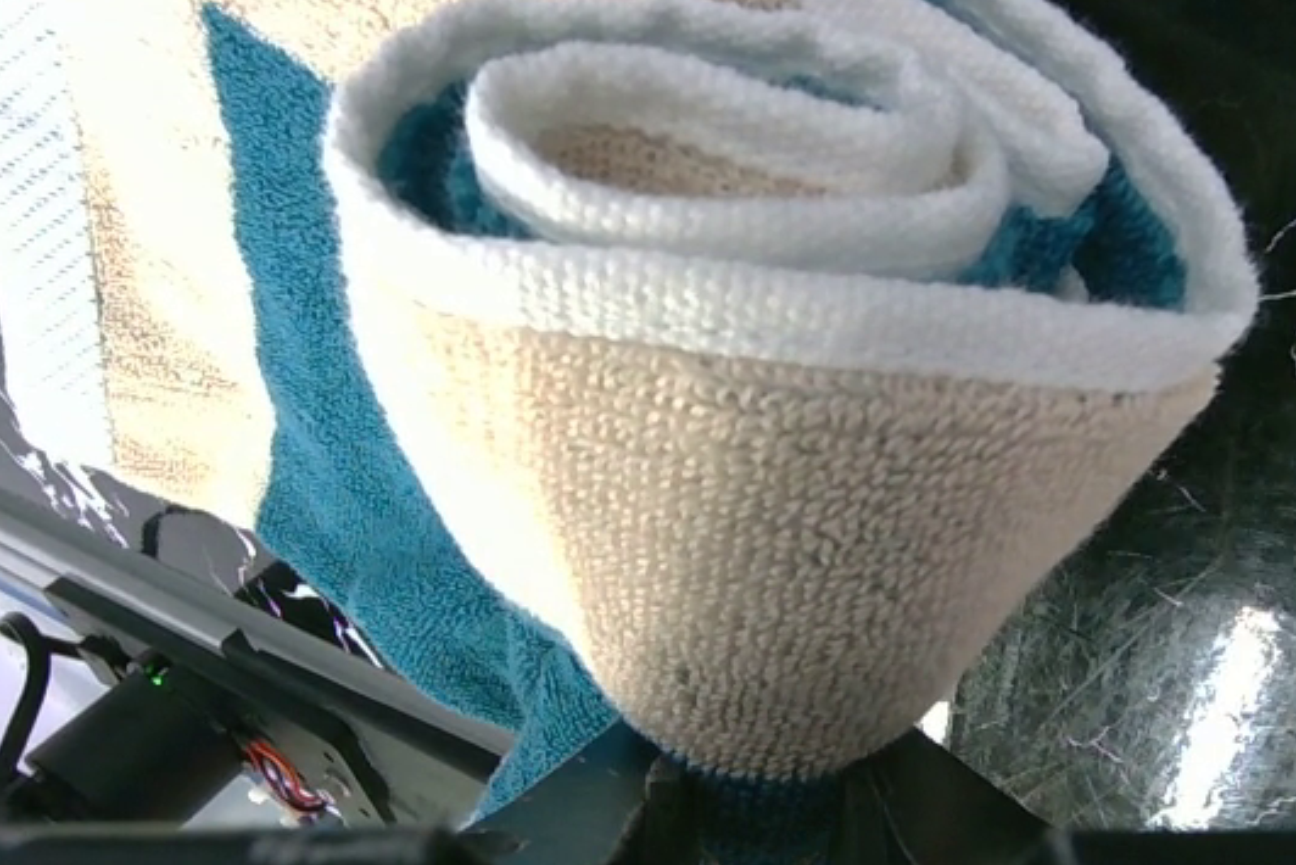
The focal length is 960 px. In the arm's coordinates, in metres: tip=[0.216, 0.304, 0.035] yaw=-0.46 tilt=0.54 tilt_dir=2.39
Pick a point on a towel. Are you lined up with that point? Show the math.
Towel: pixel (678, 322)
Spot straight below the gripper: (844, 561)
Offset right in the picture ≈ 0.017 m (measured in the arm's xy plane; from this camera angle, the point appears left of the landing spot)
Offset up in the picture ≈ 0.082 m
Picture right, in the arm's axes = (cos(yaw), sin(yaw)) = (cos(-0.46), sin(-0.46)) = (0.896, -0.444)
Picture up, in the arm's axes = (-sin(yaw), cos(yaw)) = (0.444, 0.896)
Move = offset right × picture right + offset up × picture up = 0.017 × (0.896, -0.444) + 0.082 × (0.444, 0.896) = (0.052, 0.066) m
Goal = tip + move = (0.216, 0.304) + (0.052, 0.066) = (0.268, 0.370) m
Distance to move = √(0.052² + 0.066²) = 0.084 m
Lined up (within 0.02 m)? 0.084 ≥ 0.02, so no
